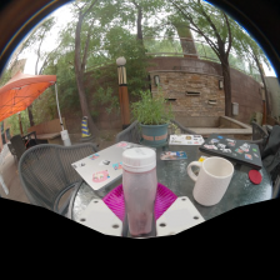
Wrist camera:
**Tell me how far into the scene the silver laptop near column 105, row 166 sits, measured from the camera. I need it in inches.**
14.5 in.

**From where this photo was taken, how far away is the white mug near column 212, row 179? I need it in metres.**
0.157 m.

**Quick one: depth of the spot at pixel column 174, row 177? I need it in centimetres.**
29.7 cm.

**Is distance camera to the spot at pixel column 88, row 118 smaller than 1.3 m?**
No.

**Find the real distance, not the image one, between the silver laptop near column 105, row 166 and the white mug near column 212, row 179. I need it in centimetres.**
33.5 cm.

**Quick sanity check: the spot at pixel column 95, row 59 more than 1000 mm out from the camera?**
Yes.

